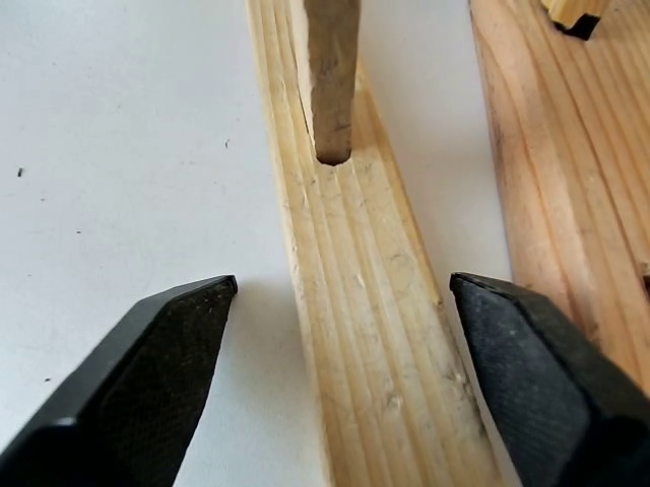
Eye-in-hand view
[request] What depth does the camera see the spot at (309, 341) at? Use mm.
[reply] 83
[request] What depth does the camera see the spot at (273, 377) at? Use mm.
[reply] 94
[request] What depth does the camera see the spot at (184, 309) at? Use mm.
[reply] 71
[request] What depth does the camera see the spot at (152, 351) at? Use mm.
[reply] 61
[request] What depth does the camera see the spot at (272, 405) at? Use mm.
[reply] 91
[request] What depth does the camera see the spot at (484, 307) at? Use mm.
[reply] 77
